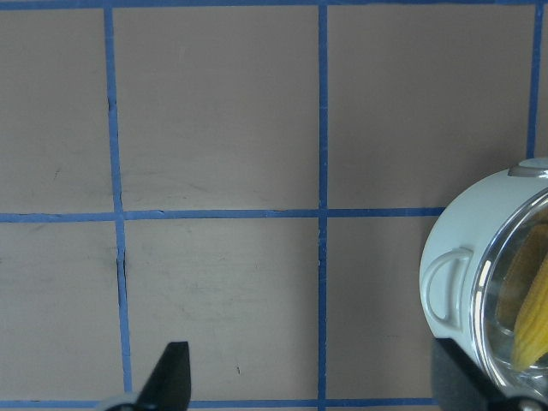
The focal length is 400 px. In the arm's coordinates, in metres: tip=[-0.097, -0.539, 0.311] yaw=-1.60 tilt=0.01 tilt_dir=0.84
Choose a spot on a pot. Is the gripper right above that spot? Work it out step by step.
Pot: at (485, 248)
Spot straight below the gripper: (289, 230)
Offset right in the image ≈ 0.168 m
Offset up in the image ≈ 0.003 m
Image right, in the arm's axes = (cos(yaw), sin(yaw)) = (cos(-1.60), sin(-1.60)) = (-0.029, -1.000)
Image up, in the arm's axes = (-sin(yaw), cos(yaw)) = (1.000, -0.029)
Move = offset right · image right + offset up · image up = 0.168 · (-0.029, -1.000) + 0.003 · (1.000, -0.029) = (-0.002, -0.168) m
Target = tip + move = (-0.097, -0.539) + (-0.002, -0.168) = (-0.099, -0.707) m
Distance to move = √((-0.002)² + (-0.168)²) = 0.168 m
Lined up (within 0.02 m)? 0.168 ≥ 0.02, so no
